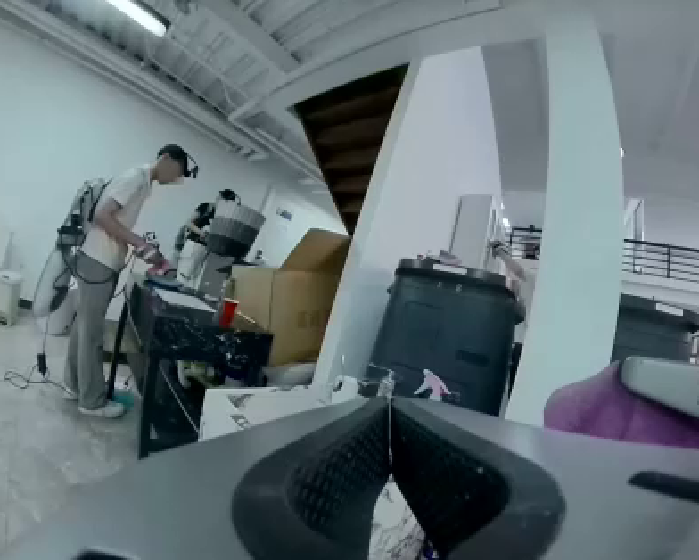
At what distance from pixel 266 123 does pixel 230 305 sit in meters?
2.55

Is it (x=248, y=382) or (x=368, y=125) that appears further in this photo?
(x=368, y=125)

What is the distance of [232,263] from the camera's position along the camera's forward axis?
6.713 feet

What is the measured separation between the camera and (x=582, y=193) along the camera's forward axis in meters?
0.55

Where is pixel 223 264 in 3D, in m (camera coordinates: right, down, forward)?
(-1.001, -0.114, 2.084)

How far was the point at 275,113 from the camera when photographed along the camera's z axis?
2495 mm

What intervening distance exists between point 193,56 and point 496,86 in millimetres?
3403

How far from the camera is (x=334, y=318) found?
129.1 cm

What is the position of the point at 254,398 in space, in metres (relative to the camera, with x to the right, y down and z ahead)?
(-0.241, 0.294, 0.638)

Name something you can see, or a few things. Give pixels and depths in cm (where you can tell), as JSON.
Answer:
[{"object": "standing person", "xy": [106, 284]}, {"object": "broad white column", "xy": [578, 222], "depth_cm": 54.5}]

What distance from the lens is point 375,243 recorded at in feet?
4.34

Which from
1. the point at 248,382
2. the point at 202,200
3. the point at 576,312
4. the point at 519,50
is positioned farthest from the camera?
the point at 202,200

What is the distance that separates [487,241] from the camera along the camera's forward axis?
6.387ft

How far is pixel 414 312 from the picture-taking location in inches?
41.55

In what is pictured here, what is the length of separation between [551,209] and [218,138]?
3.69 metres

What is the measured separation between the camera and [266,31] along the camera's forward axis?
1.71 m

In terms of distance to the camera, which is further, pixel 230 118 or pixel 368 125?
pixel 230 118

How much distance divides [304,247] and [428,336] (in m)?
0.65
